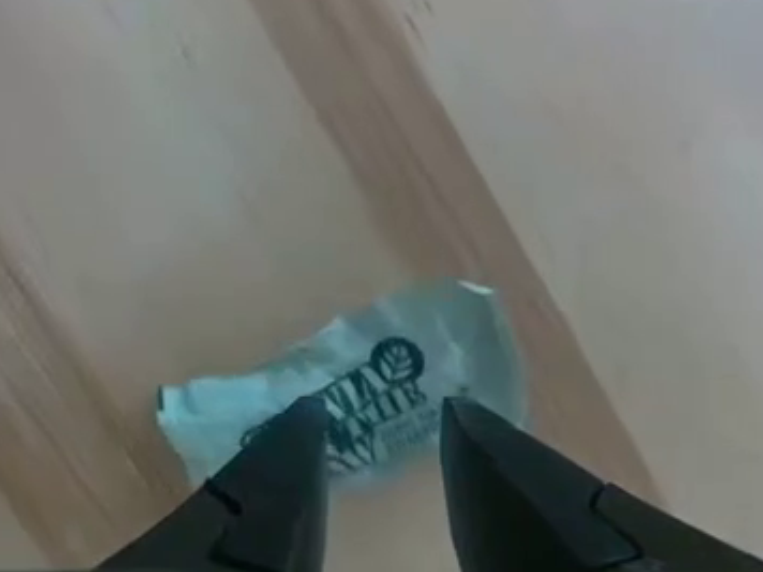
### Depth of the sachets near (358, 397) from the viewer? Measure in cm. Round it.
about 11 cm

